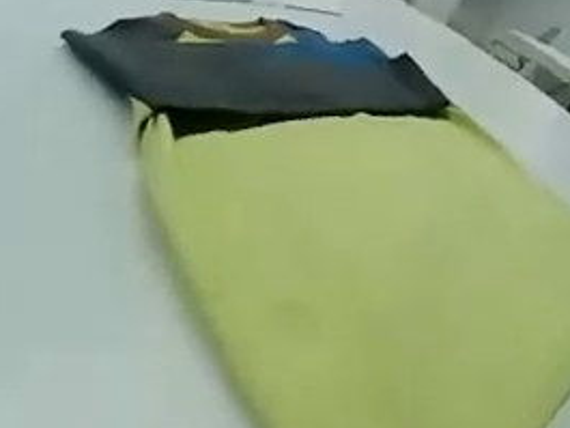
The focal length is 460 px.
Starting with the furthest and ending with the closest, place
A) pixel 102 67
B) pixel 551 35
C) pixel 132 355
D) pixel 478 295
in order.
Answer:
pixel 551 35 > pixel 102 67 > pixel 478 295 > pixel 132 355

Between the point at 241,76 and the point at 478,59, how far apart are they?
60.6 cm

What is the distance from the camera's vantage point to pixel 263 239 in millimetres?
213

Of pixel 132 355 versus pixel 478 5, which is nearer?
pixel 132 355

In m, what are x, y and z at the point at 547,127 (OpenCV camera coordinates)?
(0.377, -0.137, 0.576)

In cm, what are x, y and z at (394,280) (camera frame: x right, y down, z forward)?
(5.4, 3.2, 21.7)

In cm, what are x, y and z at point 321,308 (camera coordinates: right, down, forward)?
(1.5, 4.0, 19.0)

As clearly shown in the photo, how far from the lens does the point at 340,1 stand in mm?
732

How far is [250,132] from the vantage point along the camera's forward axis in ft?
0.91

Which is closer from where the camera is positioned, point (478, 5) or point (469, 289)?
point (469, 289)

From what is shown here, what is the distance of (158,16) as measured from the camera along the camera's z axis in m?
0.38

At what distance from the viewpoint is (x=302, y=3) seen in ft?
2.04

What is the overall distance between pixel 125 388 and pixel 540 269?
0.855 feet

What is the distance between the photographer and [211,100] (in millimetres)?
286

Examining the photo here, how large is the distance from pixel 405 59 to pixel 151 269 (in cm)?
37.9

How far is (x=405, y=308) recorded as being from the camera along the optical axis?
20.3 cm

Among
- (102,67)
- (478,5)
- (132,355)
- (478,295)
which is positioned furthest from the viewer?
(478,5)

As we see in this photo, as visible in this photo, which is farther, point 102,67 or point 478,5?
point 478,5

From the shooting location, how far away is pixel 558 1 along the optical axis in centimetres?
369.0

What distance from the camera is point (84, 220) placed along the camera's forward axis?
0.19 metres

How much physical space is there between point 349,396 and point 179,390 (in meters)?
0.06

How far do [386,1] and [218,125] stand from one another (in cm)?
79.8

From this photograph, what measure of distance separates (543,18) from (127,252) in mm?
5031
